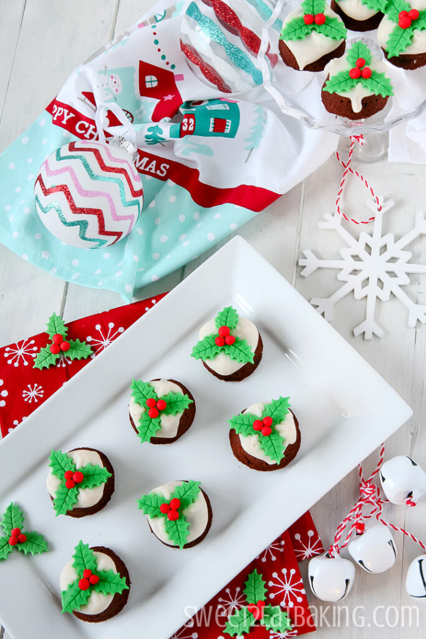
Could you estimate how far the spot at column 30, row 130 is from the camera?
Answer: 702 mm
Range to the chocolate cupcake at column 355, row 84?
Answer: 588 mm
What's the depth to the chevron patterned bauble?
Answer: 610 mm
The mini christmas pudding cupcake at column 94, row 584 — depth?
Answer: 596 mm
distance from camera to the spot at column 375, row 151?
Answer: 679 mm
